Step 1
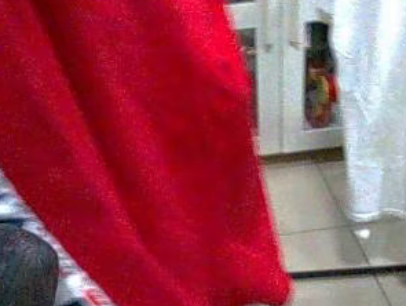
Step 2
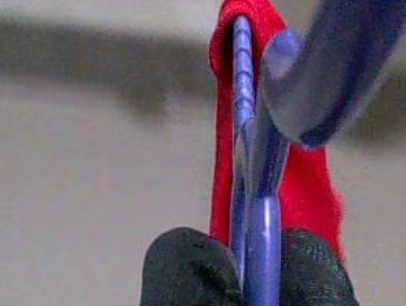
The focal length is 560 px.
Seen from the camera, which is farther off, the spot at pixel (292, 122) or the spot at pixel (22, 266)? The spot at pixel (22, 266) is the more distant one.
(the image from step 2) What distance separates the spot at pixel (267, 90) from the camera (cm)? Maybe 6.7 cm.
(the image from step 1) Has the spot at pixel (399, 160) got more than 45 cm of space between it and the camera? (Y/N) Y
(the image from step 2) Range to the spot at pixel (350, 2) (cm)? About 6.4 cm.
